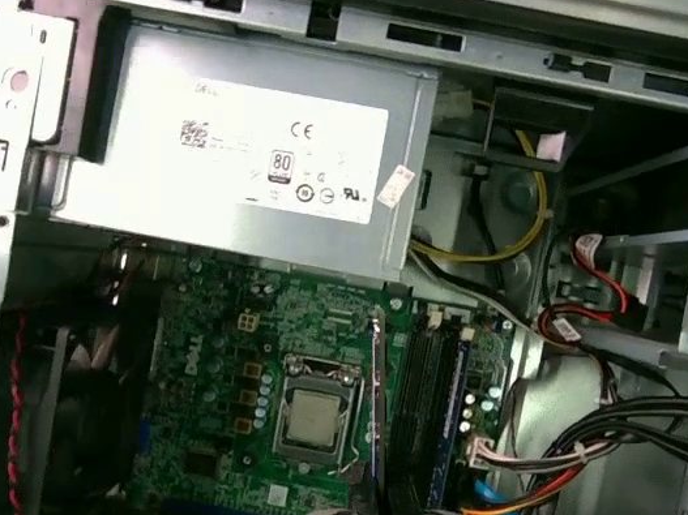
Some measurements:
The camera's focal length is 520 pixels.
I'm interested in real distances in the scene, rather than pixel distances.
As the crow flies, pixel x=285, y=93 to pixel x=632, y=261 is 9.4 inches.
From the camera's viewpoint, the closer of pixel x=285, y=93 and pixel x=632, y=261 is pixel x=285, y=93.
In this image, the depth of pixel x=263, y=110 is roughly 7.6 inches.
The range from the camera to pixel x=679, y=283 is 13.1 inches.
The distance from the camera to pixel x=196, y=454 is 12.9 inches.
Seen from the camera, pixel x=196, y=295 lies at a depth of 13.2 inches.
